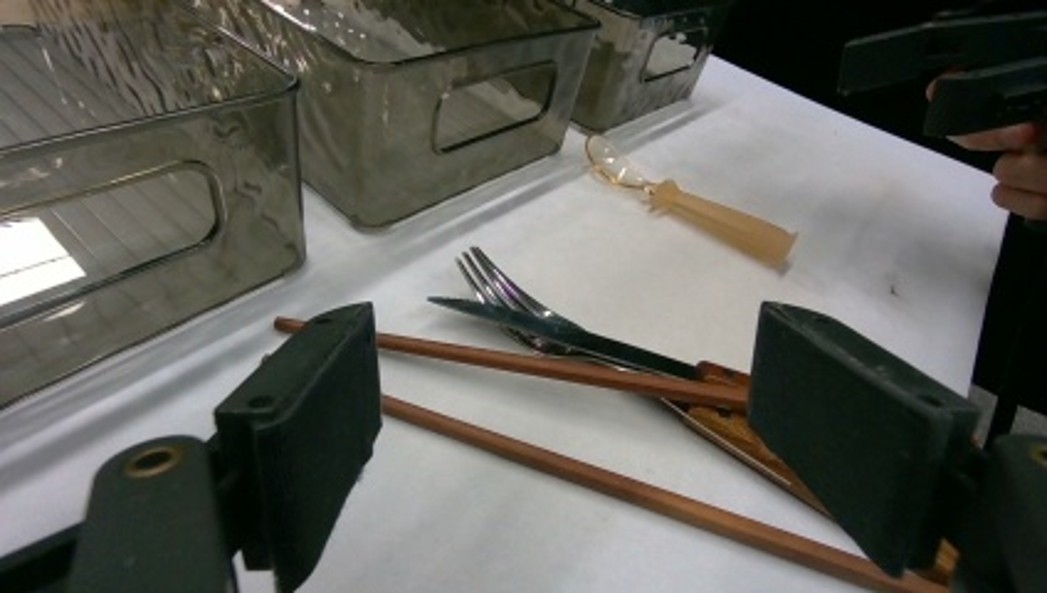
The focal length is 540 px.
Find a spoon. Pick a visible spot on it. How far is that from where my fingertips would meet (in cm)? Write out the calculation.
Where the fingertips would meet: pixel (572, 327), depth ≈ 11.2 cm
Spoon: pixel (756, 238), depth ≈ 28.6 cm
Ahead = object depth − fingertip depth = 28.6 − 11.2 = 17.4 cm
Right of the fingertips ≈ 11.6 cm
Down from the fingertips ≈ -3.7 cm
Straight-line distance = √(ahead² + right² + down²) = √(17.4² + 11.6² + (-3.7)²) = 21.2 cm
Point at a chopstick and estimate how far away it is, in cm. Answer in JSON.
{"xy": [687, 391], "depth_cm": 19.0}
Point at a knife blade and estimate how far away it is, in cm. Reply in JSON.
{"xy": [621, 352], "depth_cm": 20.8}
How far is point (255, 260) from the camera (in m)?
0.192
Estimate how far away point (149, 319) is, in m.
0.170
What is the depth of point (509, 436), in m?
0.180
